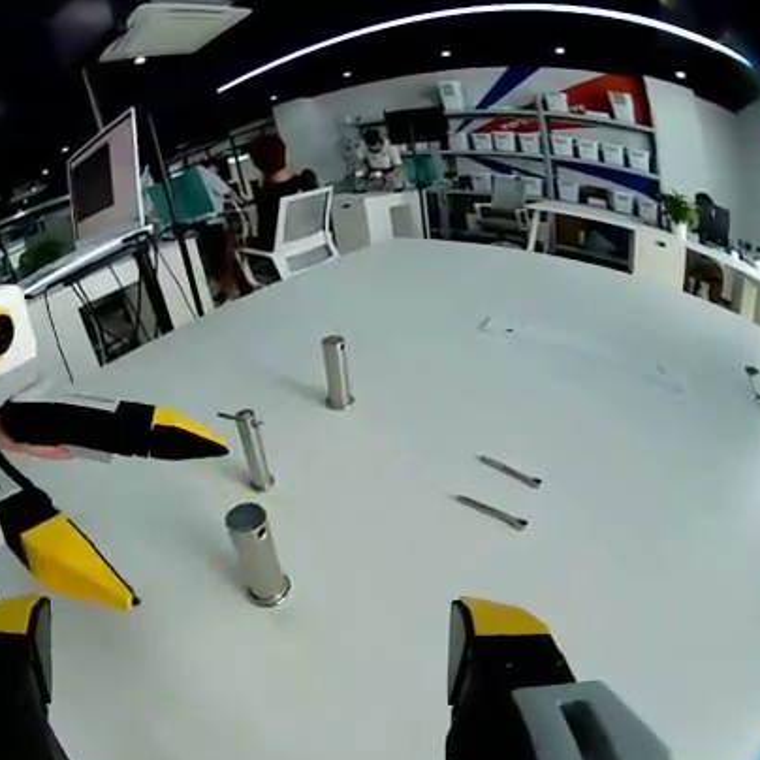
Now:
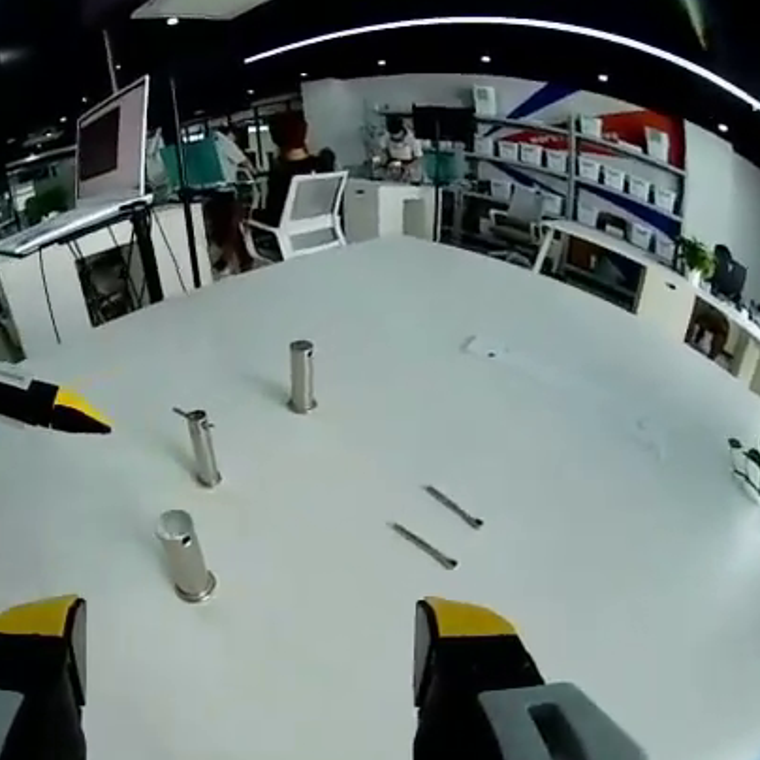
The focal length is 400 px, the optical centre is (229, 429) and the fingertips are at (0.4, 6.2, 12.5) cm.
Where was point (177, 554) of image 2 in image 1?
[251, 550]
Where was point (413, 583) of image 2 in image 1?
[488, 548]
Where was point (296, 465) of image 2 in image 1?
[347, 457]
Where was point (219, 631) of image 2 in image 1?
[295, 631]
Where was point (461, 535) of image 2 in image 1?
[523, 496]
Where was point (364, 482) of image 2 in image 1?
[417, 462]
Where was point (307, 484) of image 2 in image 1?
[362, 473]
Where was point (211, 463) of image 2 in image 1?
[263, 465]
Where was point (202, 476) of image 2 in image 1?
[254, 481]
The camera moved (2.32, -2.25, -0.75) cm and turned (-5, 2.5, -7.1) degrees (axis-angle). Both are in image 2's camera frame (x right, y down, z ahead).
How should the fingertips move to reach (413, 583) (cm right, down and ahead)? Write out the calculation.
Match in image 1: (488, 548)
Lens distortion: too large to triangulate
Depth by eye ≈ 21.2 cm
Right of the camera ≈ 11.2 cm
Down from the camera ≈ 9.3 cm
Offset = (right, down, depth) - fingertips = (11.2, 9.3, 21.2) - (0.4, 6.2, 12.5) = (10.8, 3.1, 8.7) cm
Would the fingertips close on that exact spot? no
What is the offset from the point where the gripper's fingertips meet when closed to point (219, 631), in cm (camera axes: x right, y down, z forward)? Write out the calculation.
Match in image 1: (295, 631)
Lens distortion: too large to triangulate
Depth by eye ≈ 20.7 cm
Right of the camera ≈ -0.6 cm
Down from the camera ≈ 11.4 cm
Offset = (right, down, depth) - fingertips = (-0.6, 11.4, 20.7) - (0.4, 6.2, 12.5) = (-1.0, 5.2, 8.2) cm
Would the fingertips close on that exact spot? no
